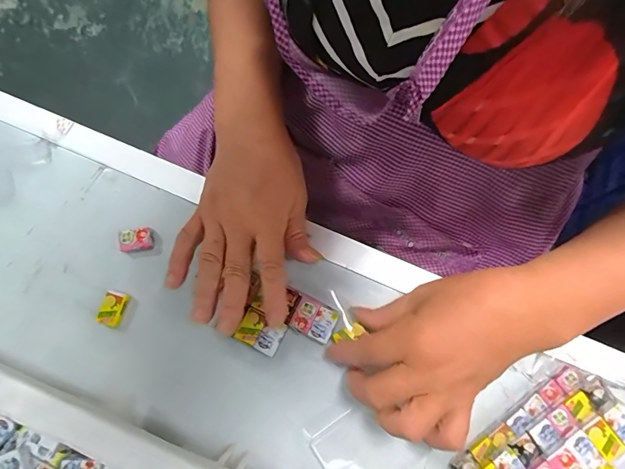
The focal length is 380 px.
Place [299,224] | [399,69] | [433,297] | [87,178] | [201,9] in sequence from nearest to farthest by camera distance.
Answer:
[399,69], [433,297], [299,224], [87,178], [201,9]

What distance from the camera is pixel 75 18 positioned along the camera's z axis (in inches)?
48.95

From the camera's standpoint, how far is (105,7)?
1247 millimetres

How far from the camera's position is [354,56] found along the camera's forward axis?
226 mm

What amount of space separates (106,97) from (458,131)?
1.27 metres

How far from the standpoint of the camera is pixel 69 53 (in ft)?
4.10

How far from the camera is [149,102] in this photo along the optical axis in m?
1.17

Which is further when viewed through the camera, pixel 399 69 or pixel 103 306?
pixel 103 306

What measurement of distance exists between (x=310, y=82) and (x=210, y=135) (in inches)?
7.82

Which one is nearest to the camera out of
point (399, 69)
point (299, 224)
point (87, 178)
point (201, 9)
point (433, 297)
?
point (399, 69)

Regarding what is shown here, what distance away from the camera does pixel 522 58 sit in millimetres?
175

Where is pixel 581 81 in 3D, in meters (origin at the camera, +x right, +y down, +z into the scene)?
(0.126, -0.071, 0.168)

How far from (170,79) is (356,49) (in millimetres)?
1137

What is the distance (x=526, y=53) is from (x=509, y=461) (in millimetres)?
259

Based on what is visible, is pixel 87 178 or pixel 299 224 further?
pixel 87 178

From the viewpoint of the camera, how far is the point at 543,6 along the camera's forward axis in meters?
0.16

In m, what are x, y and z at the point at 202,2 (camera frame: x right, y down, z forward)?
(-0.343, -0.732, 1.229)

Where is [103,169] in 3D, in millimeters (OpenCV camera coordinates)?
(-178, -56, 340)

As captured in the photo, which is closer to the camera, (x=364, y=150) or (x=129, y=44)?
(x=364, y=150)

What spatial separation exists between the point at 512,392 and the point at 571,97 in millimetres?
221

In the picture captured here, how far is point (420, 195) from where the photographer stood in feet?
1.05

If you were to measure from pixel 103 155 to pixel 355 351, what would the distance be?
0.904 feet

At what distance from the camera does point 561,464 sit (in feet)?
0.80
